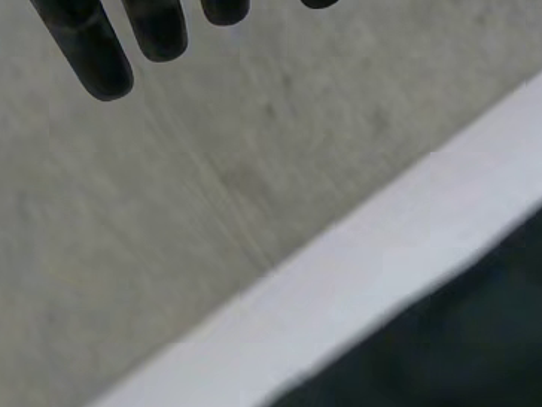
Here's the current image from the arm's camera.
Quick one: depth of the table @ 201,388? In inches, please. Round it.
Around 20 in
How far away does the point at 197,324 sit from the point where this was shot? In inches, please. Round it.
Around 25 in
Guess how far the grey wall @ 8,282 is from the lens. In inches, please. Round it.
Around 23 in
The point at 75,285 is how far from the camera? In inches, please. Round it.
Around 24 in
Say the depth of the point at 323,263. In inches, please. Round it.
Around 23 in
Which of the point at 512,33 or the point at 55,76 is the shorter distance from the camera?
The point at 55,76
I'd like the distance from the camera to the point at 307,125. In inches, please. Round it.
Around 26 in
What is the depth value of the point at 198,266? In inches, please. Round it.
Around 25 in
